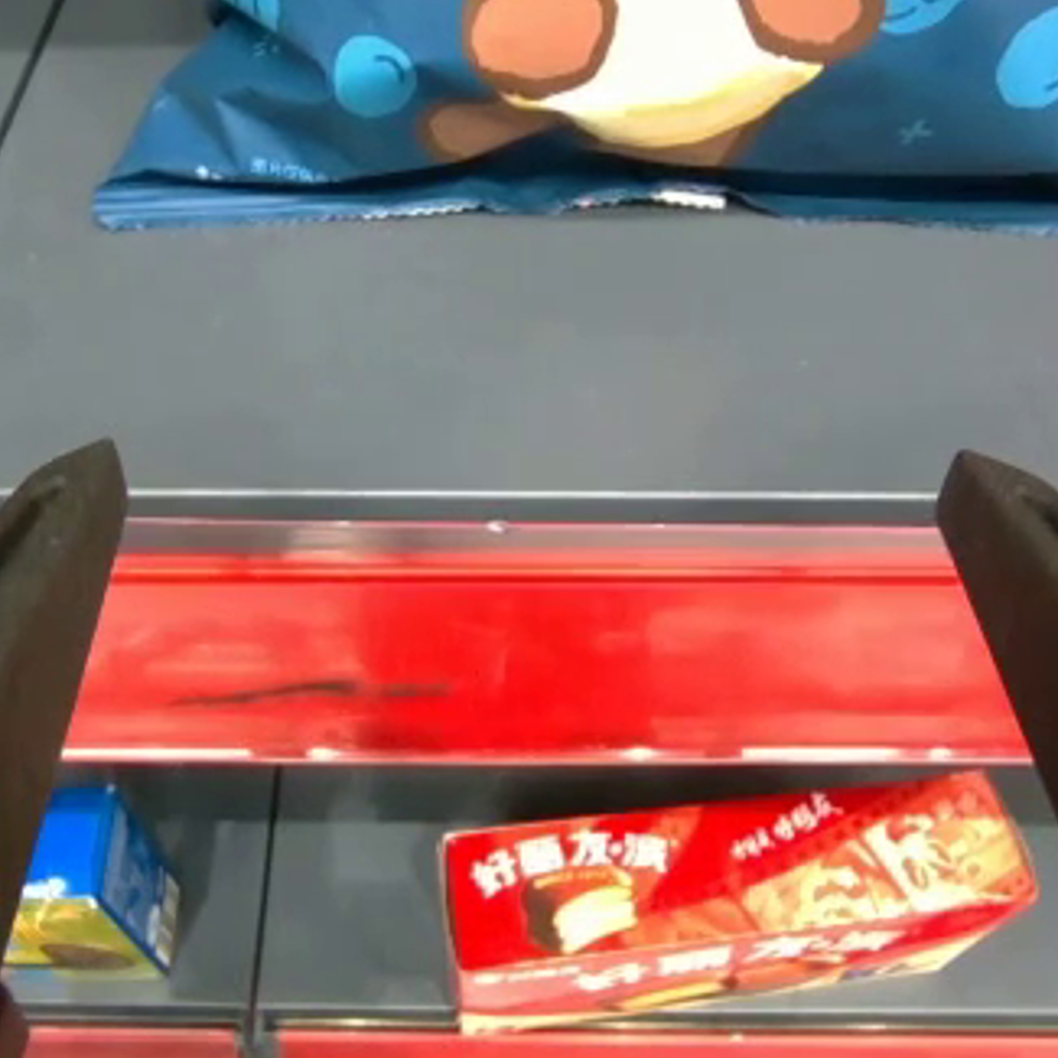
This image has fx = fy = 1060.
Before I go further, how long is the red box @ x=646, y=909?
around 24.1 cm
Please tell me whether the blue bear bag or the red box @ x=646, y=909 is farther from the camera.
the red box
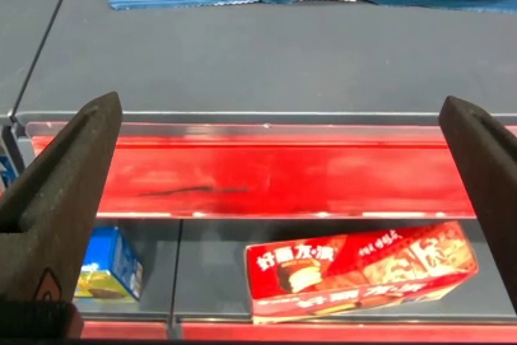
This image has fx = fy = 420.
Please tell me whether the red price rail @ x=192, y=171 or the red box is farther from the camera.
the red box
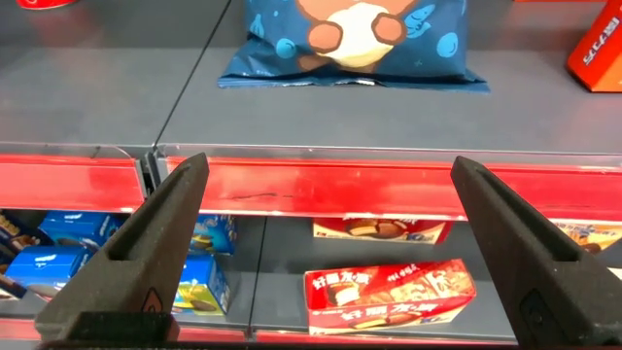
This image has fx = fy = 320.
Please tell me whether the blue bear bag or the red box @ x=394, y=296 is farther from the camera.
the red box
